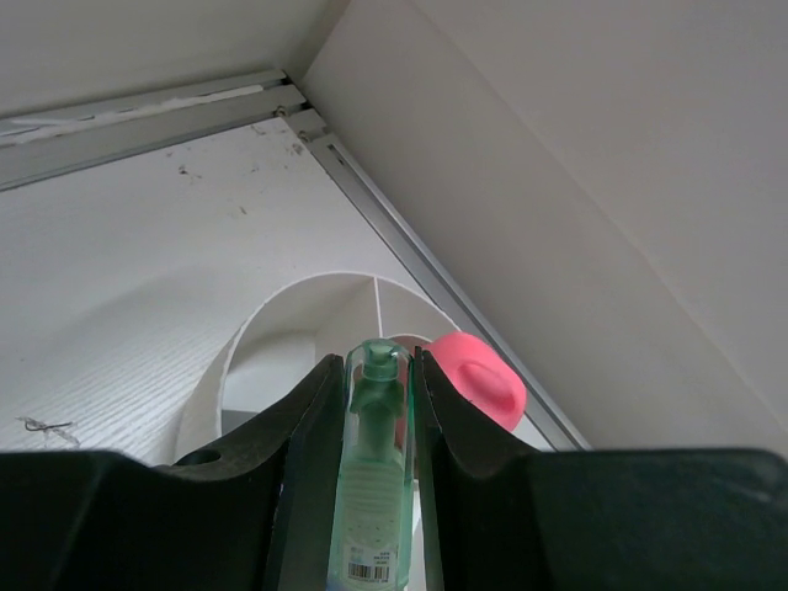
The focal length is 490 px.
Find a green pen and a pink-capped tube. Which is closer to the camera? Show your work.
Green pen: at (372, 494), depth ≈ 12.9 cm
Pink-capped tube: at (480, 376), depth ≈ 16.7 cm
Comparison: 12.9 < 16.7
Closer: green pen
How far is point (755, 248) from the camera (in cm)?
32.9
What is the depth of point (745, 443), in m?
0.401
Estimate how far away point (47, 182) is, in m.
0.269
